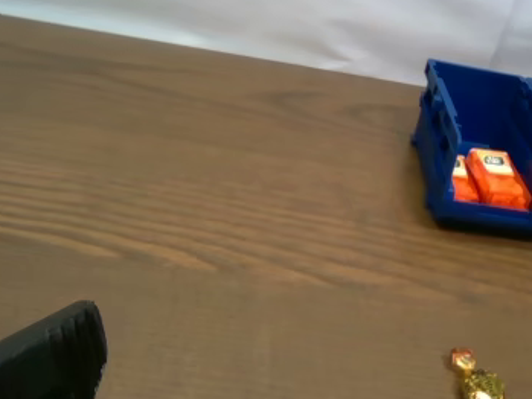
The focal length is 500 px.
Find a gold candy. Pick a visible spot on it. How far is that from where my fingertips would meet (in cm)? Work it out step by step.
Where the fingertips would meet: pixel (333, 337), depth ≈ 9.6 cm
Gold candy: pixel (483, 389), depth ≈ 26.3 cm
Forward = object depth - fingertip depth = 26.3 - 9.6 = 16.7 cm
Right of the fingertips ≈ 8.1 cm
Down from the fingertips ≈ 9.0 cm
Distance = √(forward² + right² + down²) = √(16.7² + 8.1² + 9.0²) = 20.6 cm
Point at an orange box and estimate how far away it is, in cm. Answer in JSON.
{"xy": [500, 185], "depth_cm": 40.1}
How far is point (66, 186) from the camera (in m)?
0.349
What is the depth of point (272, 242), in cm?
34.1
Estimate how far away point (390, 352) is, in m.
0.283
